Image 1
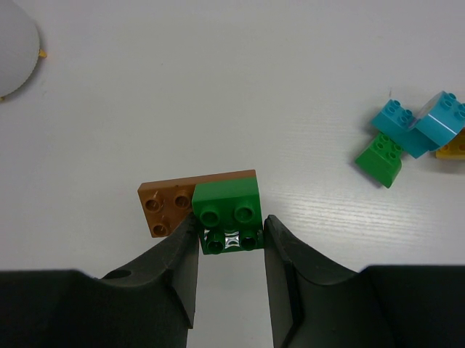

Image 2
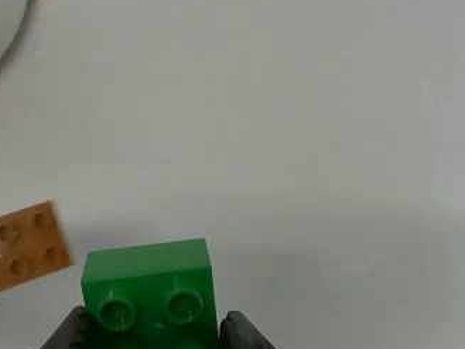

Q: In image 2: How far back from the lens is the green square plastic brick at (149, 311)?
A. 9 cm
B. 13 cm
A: B
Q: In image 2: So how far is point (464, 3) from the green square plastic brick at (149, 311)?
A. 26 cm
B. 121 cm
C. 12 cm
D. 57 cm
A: A
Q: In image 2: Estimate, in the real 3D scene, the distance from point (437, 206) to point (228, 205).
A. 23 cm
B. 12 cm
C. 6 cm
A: B
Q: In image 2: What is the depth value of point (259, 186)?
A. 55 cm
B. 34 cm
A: B
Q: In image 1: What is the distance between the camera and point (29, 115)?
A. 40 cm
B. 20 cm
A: A
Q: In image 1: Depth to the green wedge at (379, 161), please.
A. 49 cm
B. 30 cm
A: B
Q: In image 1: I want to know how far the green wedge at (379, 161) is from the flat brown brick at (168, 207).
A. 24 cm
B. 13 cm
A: A
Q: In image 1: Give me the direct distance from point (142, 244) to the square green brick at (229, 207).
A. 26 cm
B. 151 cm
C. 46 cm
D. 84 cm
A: A
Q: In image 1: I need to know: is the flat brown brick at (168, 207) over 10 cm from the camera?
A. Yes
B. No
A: A
